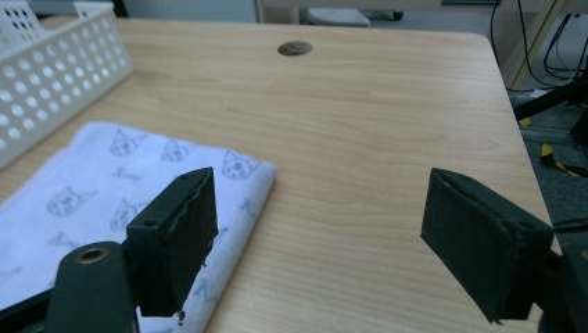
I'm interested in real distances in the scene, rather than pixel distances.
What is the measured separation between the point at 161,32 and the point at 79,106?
23.3cm

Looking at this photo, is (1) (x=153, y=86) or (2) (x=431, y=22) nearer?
(1) (x=153, y=86)

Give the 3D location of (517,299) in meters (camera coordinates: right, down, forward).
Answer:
(0.049, 0.029, 0.065)

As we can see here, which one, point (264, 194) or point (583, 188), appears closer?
point (264, 194)

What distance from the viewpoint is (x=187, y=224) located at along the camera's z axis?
0.244 ft

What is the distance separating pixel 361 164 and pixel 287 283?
0.114 meters

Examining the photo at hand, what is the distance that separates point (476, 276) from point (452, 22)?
216.2 centimetres

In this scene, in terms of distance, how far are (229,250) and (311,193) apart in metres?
0.078

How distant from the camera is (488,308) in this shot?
0.069 m

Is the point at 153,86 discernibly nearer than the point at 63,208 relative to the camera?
No

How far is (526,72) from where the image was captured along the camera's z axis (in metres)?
1.272

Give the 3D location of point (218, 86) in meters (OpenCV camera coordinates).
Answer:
(-0.089, -0.094, 0.356)

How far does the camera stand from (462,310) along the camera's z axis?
0.533 ft

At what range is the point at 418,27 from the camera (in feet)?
5.990

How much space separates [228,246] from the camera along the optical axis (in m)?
0.179

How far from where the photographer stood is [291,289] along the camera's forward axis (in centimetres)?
17.8

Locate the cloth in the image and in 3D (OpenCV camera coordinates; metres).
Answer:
[89, 194], at (-0.142, 0.020, 0.208)

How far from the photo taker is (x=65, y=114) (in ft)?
1.047
